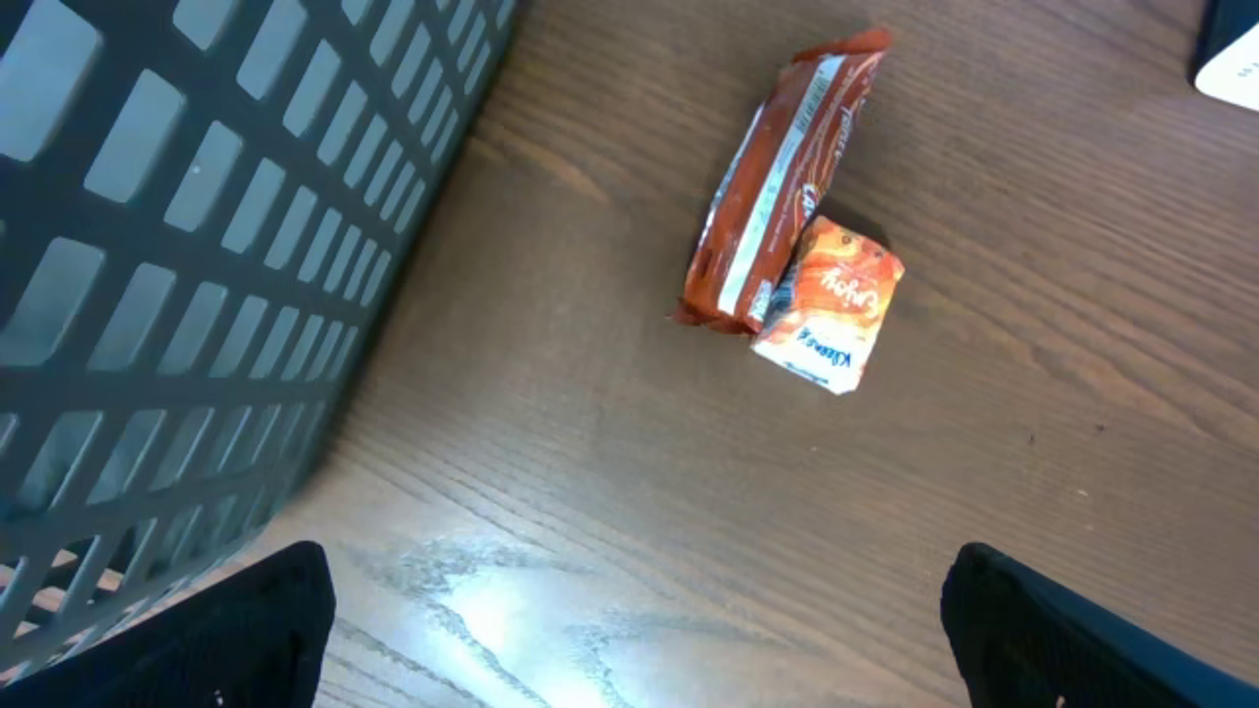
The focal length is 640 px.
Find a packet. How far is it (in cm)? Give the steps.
Pixel: (776, 183)
Opposite edges: (708, 324), (843, 42)
Apparent span = √((843 − 708)² + (324 − 42)²) = 313 px
True span ≈ 16.2 cm
Distance from the camera = focal length × true span ÷ apparent span = 640 × 16.2 ÷ 313 = 33.1 cm
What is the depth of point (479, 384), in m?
0.33
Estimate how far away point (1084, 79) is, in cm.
35.6
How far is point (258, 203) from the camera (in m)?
0.17
